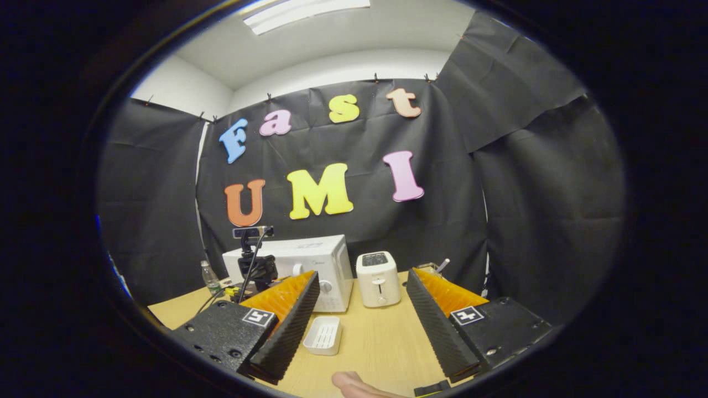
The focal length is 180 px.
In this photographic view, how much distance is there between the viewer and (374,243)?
894 millimetres

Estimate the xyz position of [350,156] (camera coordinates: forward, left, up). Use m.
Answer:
(0.965, 0.030, 0.295)

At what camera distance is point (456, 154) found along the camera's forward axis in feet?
2.758

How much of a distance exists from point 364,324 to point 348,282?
211mm

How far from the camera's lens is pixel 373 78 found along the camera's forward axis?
1.097 m

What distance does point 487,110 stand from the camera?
1.818ft

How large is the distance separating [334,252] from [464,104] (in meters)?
1.059

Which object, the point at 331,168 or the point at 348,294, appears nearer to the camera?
the point at 348,294

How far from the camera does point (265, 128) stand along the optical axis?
0.957m

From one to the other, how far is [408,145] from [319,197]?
590mm

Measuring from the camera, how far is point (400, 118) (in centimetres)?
93.5

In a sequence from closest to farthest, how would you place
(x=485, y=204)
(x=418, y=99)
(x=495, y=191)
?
(x=495, y=191) < (x=485, y=204) < (x=418, y=99)

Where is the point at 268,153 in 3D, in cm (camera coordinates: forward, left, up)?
(96.1, 53.8, 34.3)

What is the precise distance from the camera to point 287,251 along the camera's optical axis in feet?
1.637

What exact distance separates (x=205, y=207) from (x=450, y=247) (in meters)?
1.475

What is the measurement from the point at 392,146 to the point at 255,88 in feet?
6.356

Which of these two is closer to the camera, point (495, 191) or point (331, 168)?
point (495, 191)

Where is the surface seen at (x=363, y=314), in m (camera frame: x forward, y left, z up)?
(0.442, -0.023, -0.389)

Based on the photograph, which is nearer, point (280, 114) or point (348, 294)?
point (348, 294)

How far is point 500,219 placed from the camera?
634 mm

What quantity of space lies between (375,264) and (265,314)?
1.653 ft

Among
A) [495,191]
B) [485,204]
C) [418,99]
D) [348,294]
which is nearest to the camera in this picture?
[348,294]

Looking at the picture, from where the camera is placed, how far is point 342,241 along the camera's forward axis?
26.32 inches
